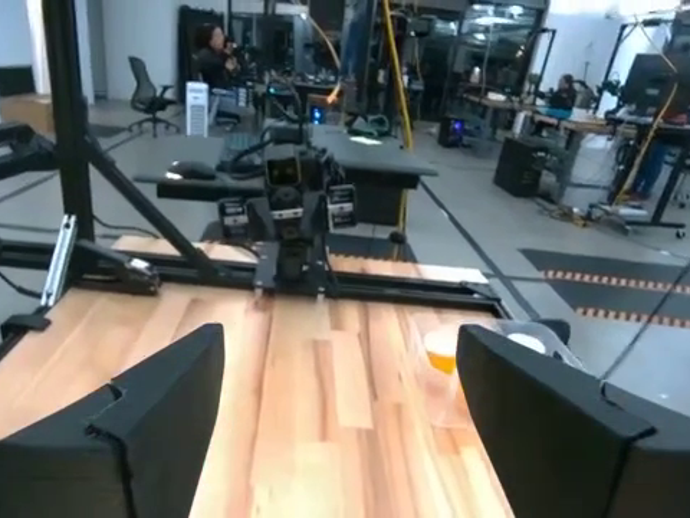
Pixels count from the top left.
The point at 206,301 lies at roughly 29.5 in from the camera.
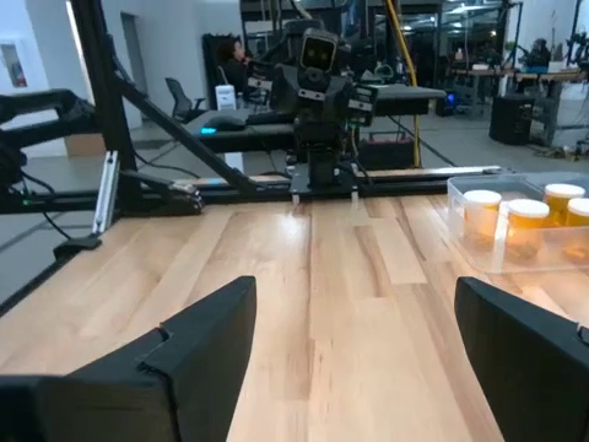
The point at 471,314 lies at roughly 3.7 in from the camera.
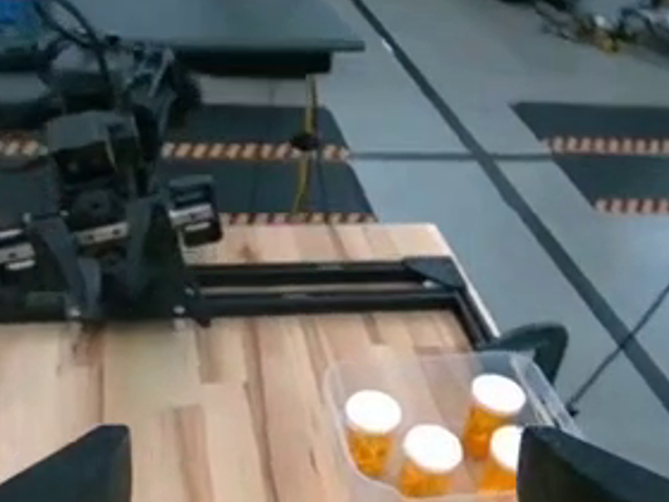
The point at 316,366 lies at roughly 30.9 in from the camera.
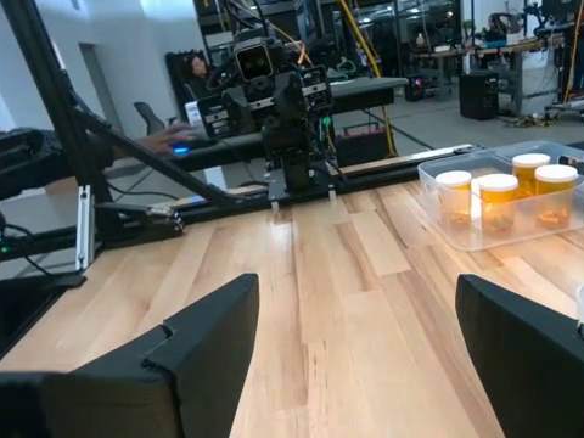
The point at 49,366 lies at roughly 16.9 in from the camera.
